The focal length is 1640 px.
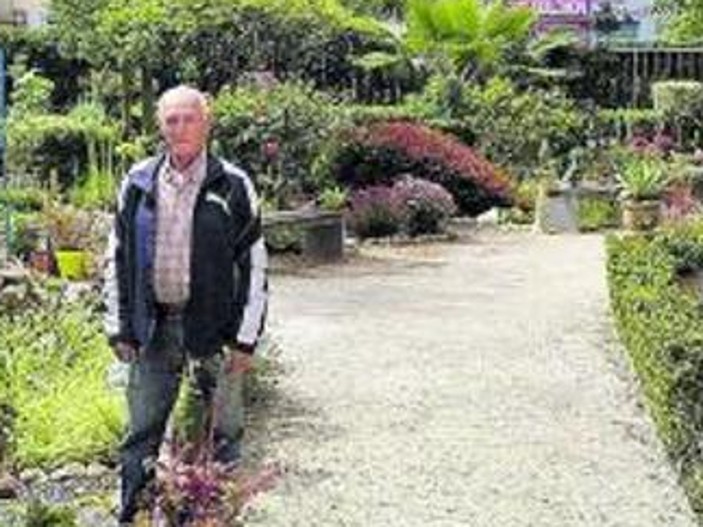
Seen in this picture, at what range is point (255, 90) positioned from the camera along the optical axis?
628 inches

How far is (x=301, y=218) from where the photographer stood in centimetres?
1410

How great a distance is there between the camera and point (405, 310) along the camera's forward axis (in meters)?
11.7

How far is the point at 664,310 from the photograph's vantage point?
8695 mm

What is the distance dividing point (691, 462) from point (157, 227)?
2.61 metres

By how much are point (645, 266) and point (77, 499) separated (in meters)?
5.01

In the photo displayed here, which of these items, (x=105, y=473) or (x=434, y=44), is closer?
(x=105, y=473)

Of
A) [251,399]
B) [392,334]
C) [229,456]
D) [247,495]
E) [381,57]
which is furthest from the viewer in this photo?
[381,57]

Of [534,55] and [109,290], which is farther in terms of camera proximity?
[534,55]

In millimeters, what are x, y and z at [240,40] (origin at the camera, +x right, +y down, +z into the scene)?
(-1183, -2389, 17574)

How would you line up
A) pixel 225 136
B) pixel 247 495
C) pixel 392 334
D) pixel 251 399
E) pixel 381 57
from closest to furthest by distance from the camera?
pixel 247 495 → pixel 251 399 → pixel 392 334 → pixel 225 136 → pixel 381 57

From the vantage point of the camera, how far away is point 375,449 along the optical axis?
306 inches

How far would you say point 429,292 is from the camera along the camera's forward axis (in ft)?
41.4

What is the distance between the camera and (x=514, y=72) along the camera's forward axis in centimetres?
2096

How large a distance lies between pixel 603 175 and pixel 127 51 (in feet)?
17.6

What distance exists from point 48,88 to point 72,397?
588 inches

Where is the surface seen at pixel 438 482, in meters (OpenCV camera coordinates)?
(0.39, 0.96, 7.25)

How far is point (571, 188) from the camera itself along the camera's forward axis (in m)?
16.7

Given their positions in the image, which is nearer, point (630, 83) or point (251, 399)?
point (251, 399)

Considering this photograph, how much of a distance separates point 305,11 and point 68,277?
7.39 meters

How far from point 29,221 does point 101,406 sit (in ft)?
20.6

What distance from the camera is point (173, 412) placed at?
622cm

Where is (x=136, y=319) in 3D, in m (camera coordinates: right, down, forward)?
(-0.76, 0.19, 5.90)
